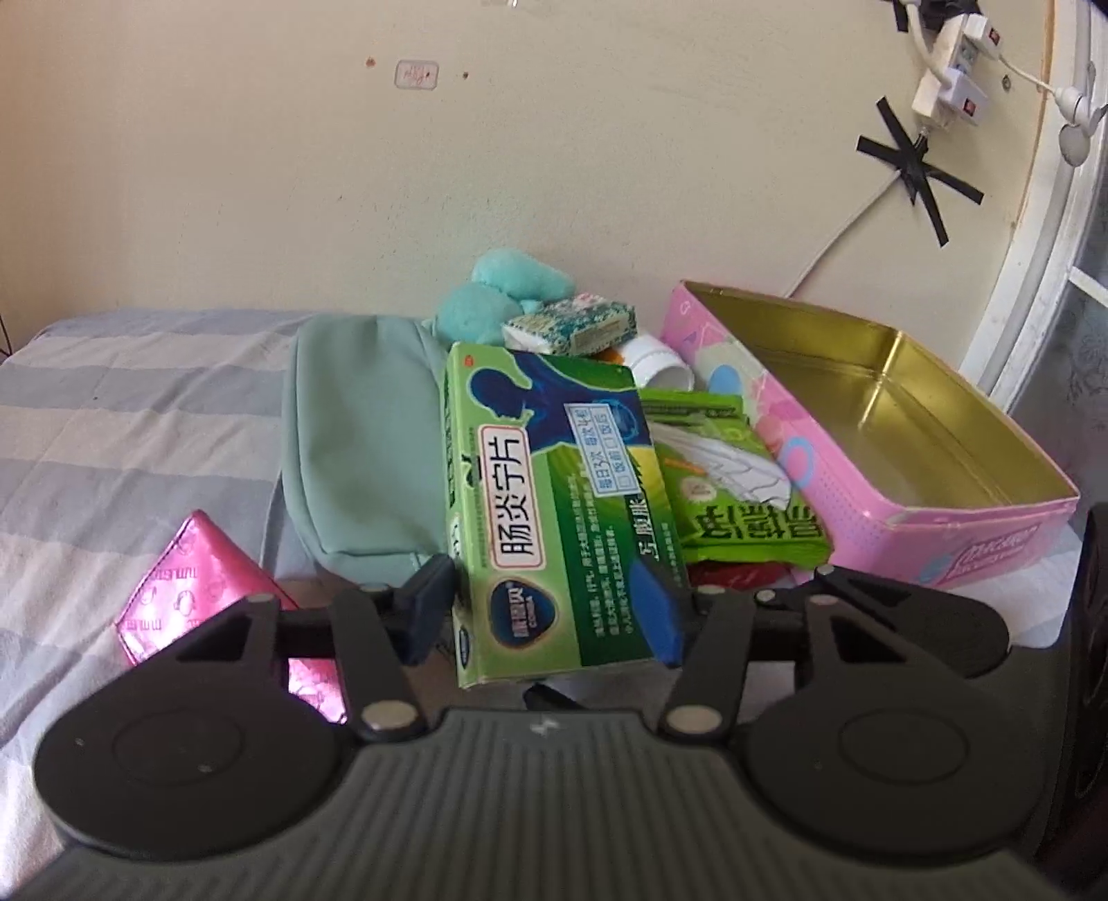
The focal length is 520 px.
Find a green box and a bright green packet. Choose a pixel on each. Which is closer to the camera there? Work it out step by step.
Green box: pixel (555, 489), depth ≈ 16.3 cm
Bright green packet: pixel (736, 504), depth ≈ 21.3 cm
Depths: 16.3 < 21.3
Closer: green box
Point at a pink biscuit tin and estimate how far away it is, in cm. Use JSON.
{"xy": [925, 483], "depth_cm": 35.6}
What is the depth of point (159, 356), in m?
0.333
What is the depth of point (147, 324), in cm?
37.5
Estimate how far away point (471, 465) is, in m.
0.159
